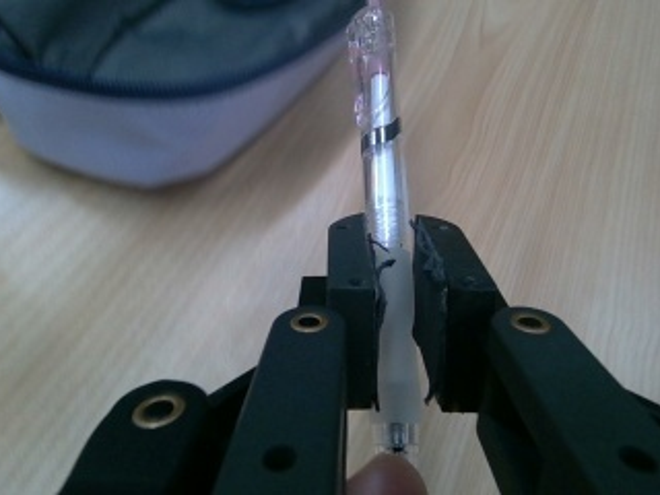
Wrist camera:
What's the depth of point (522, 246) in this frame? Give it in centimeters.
16.4
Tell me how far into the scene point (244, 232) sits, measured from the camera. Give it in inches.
6.5
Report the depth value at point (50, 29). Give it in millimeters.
192
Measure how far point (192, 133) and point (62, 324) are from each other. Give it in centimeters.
7.4
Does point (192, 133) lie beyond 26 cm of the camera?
nope
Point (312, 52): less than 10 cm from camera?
nope
